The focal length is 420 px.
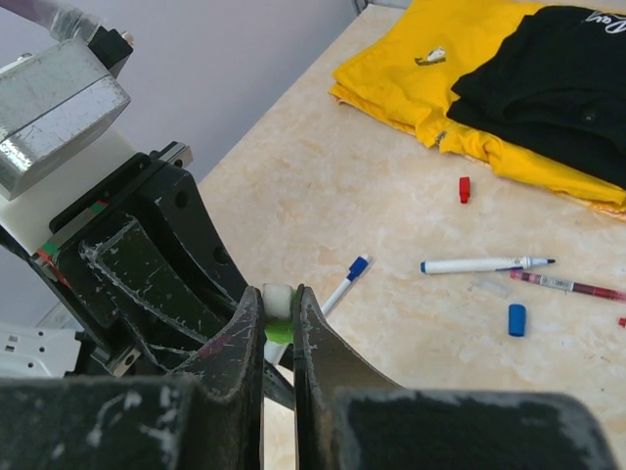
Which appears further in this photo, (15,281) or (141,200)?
(15,281)

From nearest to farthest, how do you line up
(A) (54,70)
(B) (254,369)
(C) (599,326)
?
(B) (254,369)
(A) (54,70)
(C) (599,326)

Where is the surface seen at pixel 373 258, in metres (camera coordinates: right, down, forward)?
(0.077, 0.030, 0.554)

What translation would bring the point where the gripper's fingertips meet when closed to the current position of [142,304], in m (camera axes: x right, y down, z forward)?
(-0.057, 0.006, 0.015)

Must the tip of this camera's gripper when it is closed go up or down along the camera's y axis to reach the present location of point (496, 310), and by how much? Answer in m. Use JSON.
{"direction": "down", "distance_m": 0.060}

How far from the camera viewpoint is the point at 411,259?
1.745 feet

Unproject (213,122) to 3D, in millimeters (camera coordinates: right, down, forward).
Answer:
(-189, -212, 797)

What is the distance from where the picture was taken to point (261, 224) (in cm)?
66.1

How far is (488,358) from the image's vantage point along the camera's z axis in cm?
44.1

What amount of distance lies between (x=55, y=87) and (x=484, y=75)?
1.899 feet

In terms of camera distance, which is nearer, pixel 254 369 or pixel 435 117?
pixel 254 369

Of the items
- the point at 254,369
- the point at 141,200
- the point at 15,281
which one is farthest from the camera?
the point at 15,281

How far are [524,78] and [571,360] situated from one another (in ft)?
1.136

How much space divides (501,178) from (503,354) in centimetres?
22.1

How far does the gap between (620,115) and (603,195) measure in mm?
95

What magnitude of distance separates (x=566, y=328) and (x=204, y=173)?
0.660 meters

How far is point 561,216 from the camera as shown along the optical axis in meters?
0.485

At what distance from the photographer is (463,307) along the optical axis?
0.478m

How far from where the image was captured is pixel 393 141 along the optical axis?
2.099 feet

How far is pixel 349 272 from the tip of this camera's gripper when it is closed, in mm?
404

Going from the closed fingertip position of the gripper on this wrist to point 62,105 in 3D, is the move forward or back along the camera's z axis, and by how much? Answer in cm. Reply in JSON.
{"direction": "back", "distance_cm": 3.3}

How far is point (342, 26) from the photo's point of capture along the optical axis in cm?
88.8

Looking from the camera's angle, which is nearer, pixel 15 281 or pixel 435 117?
pixel 435 117

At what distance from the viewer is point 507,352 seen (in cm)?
43.7

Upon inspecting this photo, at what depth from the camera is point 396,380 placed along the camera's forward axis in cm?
46.6

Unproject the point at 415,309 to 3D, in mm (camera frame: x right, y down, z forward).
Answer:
(118, 87, 498)

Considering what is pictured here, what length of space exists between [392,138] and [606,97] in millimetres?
263
